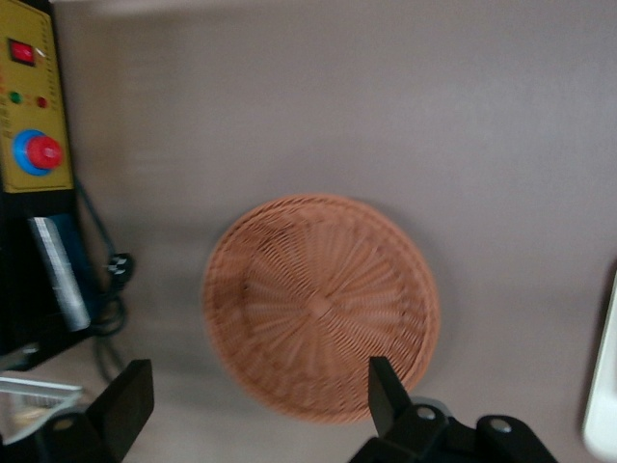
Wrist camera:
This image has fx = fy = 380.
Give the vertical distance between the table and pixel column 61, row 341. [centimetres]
Its height is 7 cm.

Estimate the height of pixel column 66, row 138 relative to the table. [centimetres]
Its height is 2 cm.

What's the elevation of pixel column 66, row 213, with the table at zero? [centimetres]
Its height is 3 cm.

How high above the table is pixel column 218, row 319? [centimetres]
It's 5 cm up.

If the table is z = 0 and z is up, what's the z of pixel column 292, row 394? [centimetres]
Its height is 4 cm.

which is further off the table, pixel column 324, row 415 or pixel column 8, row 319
It's pixel column 8, row 319.

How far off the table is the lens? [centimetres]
The camera is at 48 cm.

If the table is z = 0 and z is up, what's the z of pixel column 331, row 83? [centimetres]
Its height is 0 cm.

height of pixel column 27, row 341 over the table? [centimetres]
It's 12 cm up.

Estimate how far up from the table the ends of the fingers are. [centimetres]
The drop is 33 cm.

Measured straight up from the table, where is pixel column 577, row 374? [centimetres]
It's 0 cm up.

